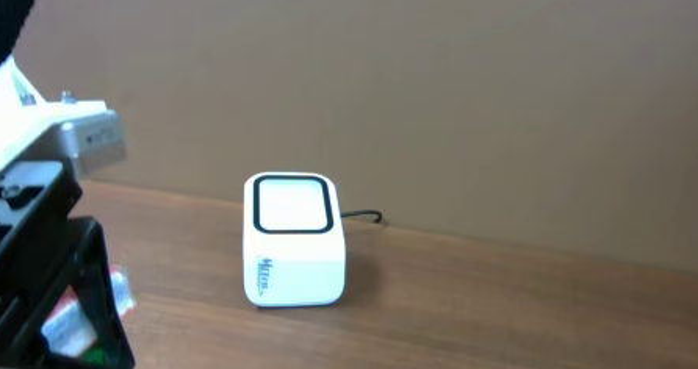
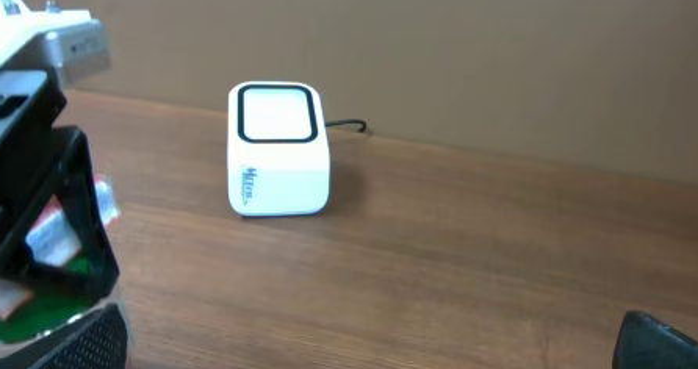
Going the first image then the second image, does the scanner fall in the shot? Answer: no
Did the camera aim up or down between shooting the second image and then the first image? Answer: up
